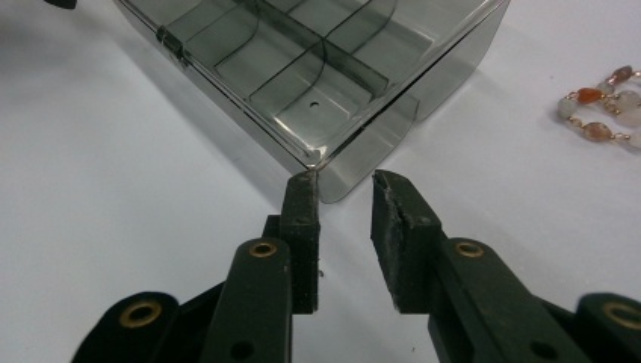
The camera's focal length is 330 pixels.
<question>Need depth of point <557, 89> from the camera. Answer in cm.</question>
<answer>It's about 16.9 cm away.</answer>
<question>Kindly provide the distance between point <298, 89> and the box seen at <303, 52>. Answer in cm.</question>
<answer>Just about 2.4 cm.</answer>
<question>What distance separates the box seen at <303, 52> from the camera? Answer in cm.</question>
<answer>Roughly 19.0 cm.</answer>
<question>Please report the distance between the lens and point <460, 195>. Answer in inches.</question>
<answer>That's 6.0 in.</answer>
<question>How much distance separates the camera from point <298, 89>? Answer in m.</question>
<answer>About 0.185 m.</answer>
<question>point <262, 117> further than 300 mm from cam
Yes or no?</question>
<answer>No</answer>
